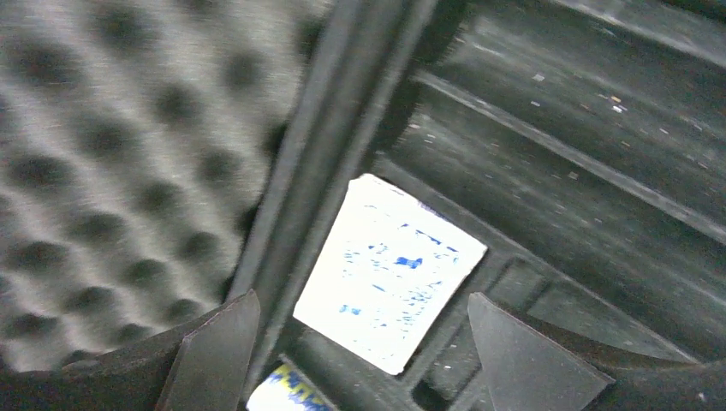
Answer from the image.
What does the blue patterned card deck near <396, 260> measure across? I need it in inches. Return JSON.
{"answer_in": 2.7}
